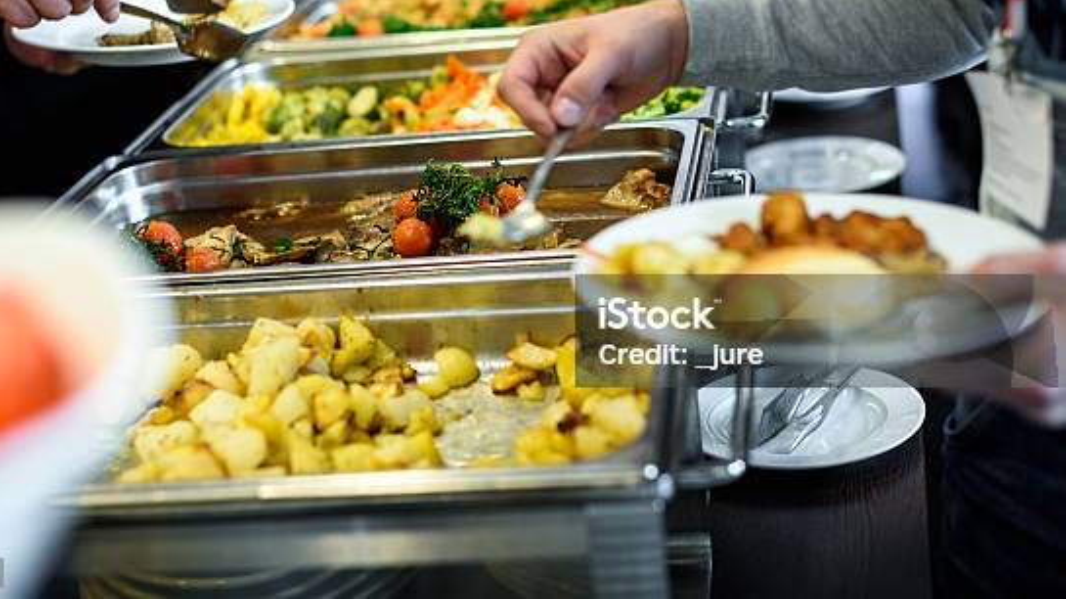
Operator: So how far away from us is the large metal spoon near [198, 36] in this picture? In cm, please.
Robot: 190.8 cm
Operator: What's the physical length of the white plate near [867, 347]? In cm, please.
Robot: 27.8 cm
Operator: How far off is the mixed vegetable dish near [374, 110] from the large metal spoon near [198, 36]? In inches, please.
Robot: 11.1 in
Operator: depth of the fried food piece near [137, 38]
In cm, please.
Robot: 197.2 cm
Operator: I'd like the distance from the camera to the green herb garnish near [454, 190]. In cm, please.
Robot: 176.1 cm
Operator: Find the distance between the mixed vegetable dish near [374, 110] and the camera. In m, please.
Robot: 2.144 m
